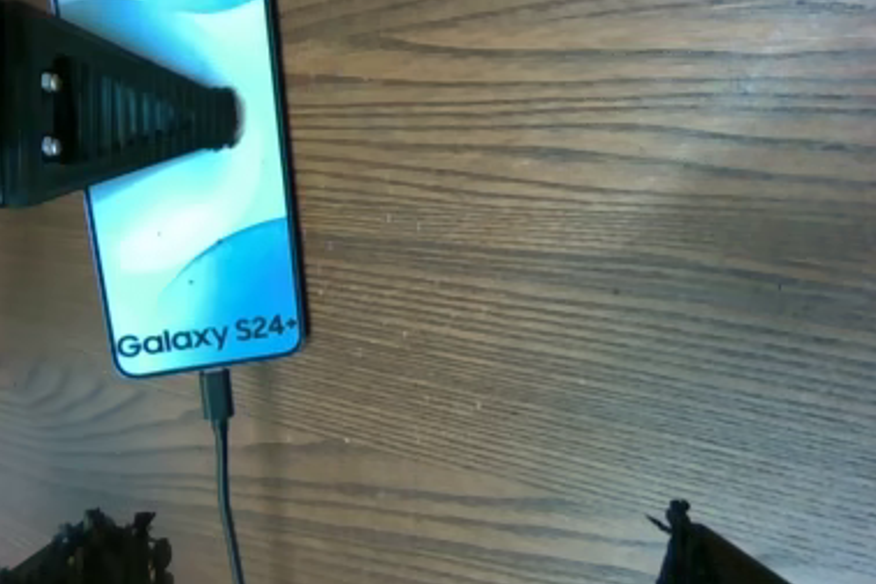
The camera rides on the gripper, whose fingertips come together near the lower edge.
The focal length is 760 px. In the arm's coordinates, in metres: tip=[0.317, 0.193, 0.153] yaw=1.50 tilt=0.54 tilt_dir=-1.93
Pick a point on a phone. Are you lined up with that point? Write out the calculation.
Phone: at (193, 230)
Going straight down, the gripper lands at: (680, 272)
Offset right in the image ≈ -0.174 m
Offset up in the image ≈ 0.000 m
Image right, in the arm's axes = (cos(yaw), sin(yaw)) = (cos(1.50), sin(1.50)) = (0.071, 0.997)
Image up, in the arm's axes = (-sin(yaw), cos(yaw)) = (-0.997, 0.071)
Move = offset right × image right + offset up × image up = -0.174 × (0.071, 0.997) + 0.000 × (-0.997, 0.071) = (-0.012, -0.173) m
Target = tip + move = (0.317, 0.193) + (-0.012, -0.173) = (0.305, 0.020) m
Distance to move = √((-0.012)² + (-0.173)²) = 0.173 m
Lined up (within 0.02 m)? 0.173 ≥ 0.02, so no
